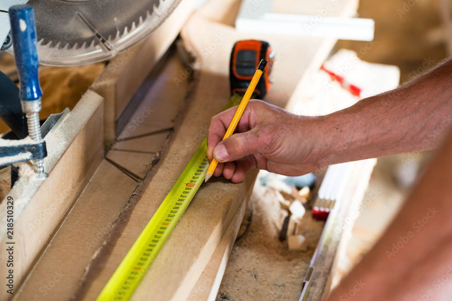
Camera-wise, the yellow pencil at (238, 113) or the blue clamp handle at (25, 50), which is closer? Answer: the blue clamp handle
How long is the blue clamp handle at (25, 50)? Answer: 9.7 cm
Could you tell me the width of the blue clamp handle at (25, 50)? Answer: 2.3 cm
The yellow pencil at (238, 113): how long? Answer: 17.4 cm
